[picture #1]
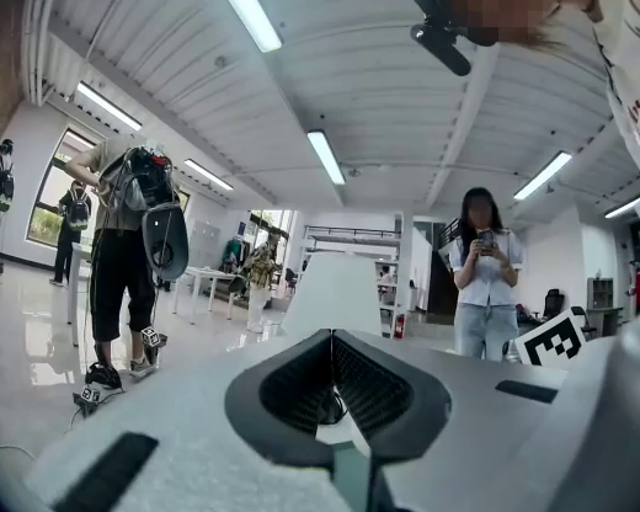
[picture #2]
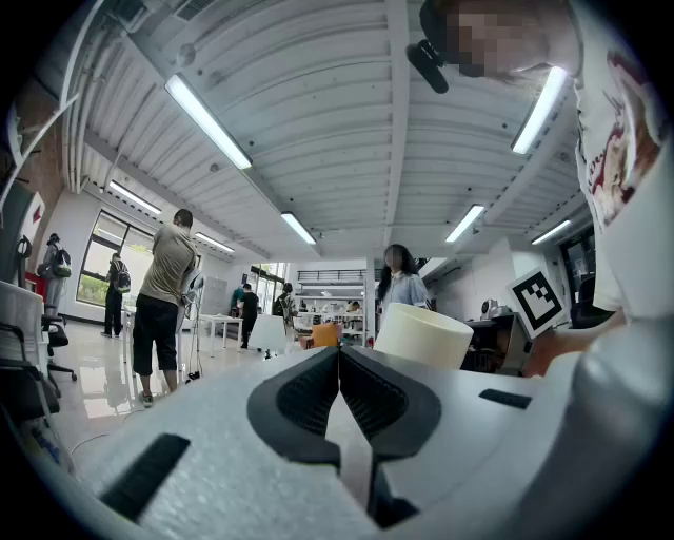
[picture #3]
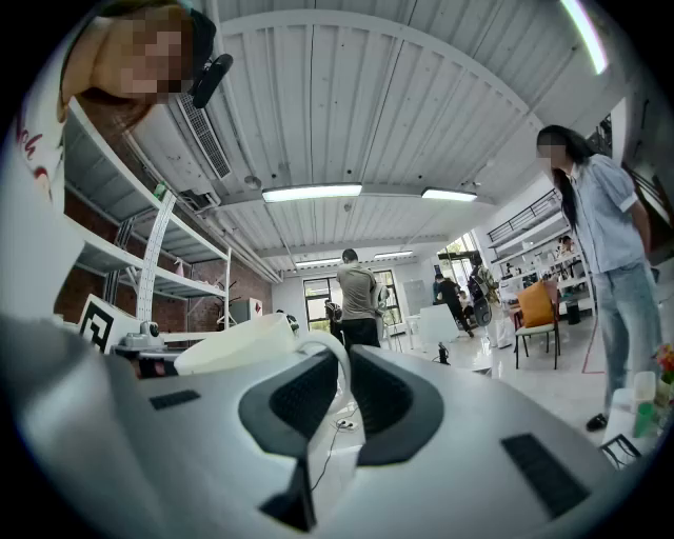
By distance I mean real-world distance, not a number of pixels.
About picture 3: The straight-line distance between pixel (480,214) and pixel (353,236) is three hundred sixty-one centimetres.
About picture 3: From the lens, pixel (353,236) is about three hundred ninety-four centimetres away.
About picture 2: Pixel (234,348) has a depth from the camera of three hundred twenty-eight centimetres.
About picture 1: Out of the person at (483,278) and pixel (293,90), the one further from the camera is pixel (293,90).
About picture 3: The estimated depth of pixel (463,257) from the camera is five hundred fifty centimetres.
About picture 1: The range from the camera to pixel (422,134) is one hundred ninety-four centimetres.
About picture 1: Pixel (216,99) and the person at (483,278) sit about three hundred thirty-three centimetres from each other.
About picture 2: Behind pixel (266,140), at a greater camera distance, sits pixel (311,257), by three hundred forty-seven centimetres.
